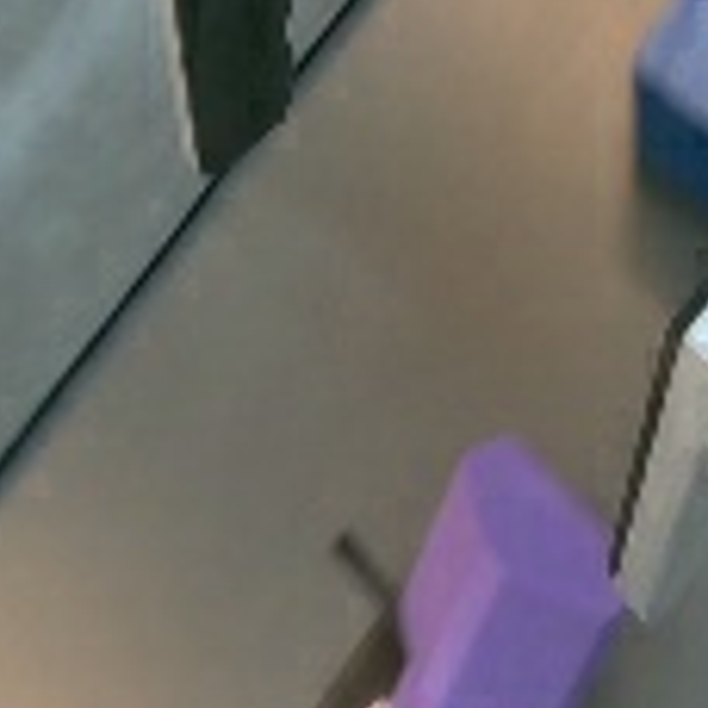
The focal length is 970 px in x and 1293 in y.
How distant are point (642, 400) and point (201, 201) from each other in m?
0.210

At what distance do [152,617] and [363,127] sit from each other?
0.609 ft

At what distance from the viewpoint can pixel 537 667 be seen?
0.247 meters

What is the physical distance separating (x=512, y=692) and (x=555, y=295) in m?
0.171

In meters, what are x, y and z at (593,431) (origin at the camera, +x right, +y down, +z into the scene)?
(0.093, 0.023, 0.373)

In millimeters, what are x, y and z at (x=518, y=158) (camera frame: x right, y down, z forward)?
(70, -61, 416)

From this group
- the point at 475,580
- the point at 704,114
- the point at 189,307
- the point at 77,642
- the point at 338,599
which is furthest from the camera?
the point at 189,307

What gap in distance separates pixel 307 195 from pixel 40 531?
0.534 ft

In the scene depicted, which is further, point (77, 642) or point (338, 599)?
point (77, 642)

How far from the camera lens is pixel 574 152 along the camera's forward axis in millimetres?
410

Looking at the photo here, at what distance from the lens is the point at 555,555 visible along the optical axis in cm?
25.1

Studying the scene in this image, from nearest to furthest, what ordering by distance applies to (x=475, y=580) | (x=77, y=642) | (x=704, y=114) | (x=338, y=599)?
(x=475, y=580) → (x=704, y=114) → (x=338, y=599) → (x=77, y=642)

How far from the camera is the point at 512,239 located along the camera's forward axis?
40.6cm

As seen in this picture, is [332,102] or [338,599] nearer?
[338,599]

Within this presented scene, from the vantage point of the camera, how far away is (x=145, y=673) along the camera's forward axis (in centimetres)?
39.4

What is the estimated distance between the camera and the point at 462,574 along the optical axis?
0.806 feet

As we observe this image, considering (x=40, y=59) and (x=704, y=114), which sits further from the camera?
(x=40, y=59)

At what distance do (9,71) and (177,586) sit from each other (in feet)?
0.584

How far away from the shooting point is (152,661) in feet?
1.295

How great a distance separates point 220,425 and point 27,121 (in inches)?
5.01

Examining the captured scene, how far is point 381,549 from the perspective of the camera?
1.254 feet

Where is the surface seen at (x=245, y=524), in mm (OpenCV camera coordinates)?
(-45, 54, 401)

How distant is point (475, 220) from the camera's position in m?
0.413
